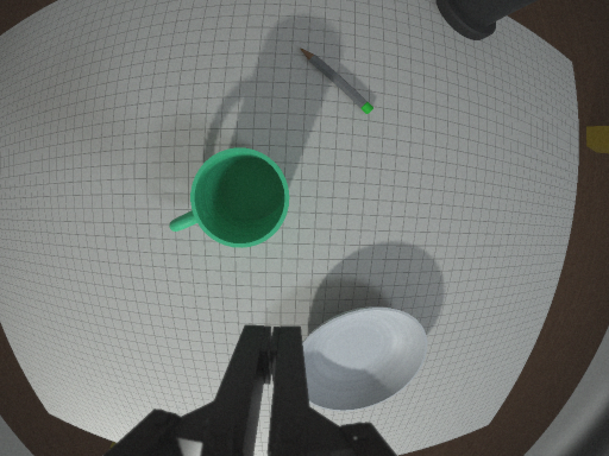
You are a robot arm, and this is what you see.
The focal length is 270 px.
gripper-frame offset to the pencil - 4.8 centimetres to the right / 14.9 centimetres up / 17.4 centimetres forward
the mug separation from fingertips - 18.2 centimetres
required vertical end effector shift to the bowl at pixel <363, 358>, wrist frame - 17.1 centimetres down
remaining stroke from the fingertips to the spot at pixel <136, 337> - 16.2 centimetres
